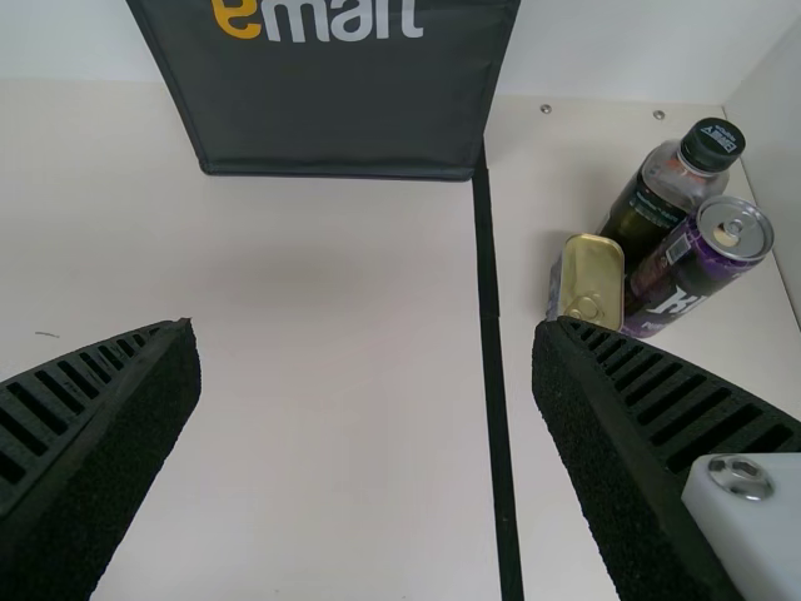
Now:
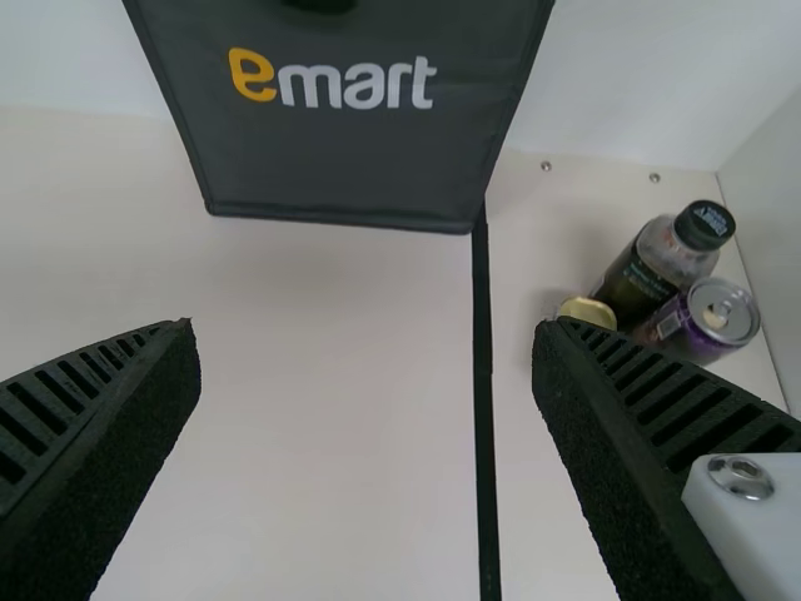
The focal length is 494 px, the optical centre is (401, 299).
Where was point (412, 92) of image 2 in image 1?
[401, 19]
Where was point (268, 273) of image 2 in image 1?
[266, 228]
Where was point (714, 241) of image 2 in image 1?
[722, 158]
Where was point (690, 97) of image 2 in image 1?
[693, 23]
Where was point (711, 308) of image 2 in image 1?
[722, 227]
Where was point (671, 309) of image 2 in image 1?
[680, 233]
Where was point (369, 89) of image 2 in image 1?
[357, 18]
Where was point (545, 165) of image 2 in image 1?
[544, 108]
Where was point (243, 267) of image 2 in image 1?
[241, 224]
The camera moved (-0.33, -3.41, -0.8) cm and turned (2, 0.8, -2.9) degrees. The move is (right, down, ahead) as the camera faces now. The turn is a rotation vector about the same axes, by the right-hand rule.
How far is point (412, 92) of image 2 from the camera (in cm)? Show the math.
In image 1: (401, 19)
Lens distortion: small
With the camera's turn undone = (401, 19) rotated by (-2, -0.8, 2.9) degrees = (408, 42)
Shift in y = 42 - 92 = -50 px
Pixels from centre = 42 - 299 = -257 px
Depth = (focal length * move down - pixels from centre * move ahead) / shift = (494 * (-3.41) - (-257) * (-0.8)) / (-50) = (-1684.54 - 205.6) / (-50) = -1890.14 / (-50) = 37.8 cm
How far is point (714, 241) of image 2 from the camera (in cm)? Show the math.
In image 1: (722, 158)
Lens distortion: small
With the camera's turn undone = (722, 158) rotated by (-2, -0.8, 2.9) degrees = (716, 194)
Shift in y = 194 - 241 = -47 px
Pixels from centre = 194 - 299 = -105 px
Depth = (focal length * move down - pixels from centre * move ahead) / shift = (494 * (-3.41) - (-105) * (-0.8)) / (-47) = (-1684.54 - 84) / (-47) = -1768.54 / (-47) = 37.6 cm
